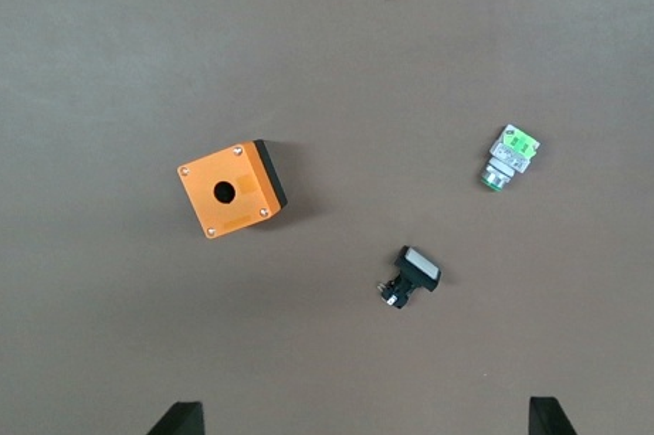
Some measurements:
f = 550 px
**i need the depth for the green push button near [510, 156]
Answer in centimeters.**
54.9 cm

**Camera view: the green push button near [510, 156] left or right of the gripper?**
Right

